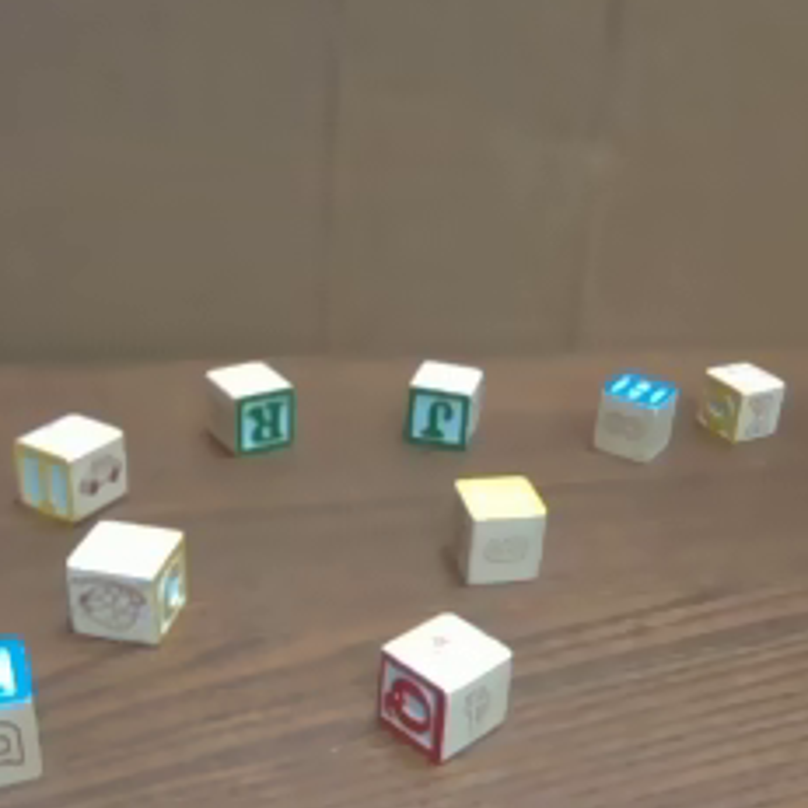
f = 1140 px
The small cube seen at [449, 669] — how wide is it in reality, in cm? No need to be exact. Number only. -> 4
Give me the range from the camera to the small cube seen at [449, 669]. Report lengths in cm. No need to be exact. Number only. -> 35
